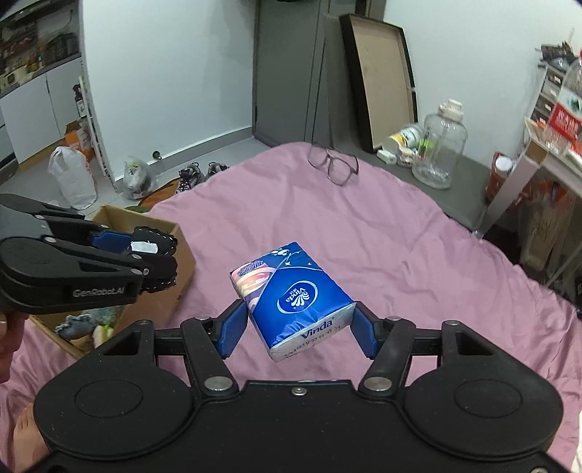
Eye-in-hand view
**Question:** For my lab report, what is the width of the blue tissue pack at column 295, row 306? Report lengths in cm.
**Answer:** Looks like 4.5 cm.

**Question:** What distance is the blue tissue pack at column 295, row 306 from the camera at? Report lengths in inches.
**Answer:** 5.0 in, roughly.

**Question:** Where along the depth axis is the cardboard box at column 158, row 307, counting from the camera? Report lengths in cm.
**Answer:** Somewhere near 28.0 cm.

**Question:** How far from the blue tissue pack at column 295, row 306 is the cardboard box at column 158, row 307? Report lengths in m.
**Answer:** ~0.227 m

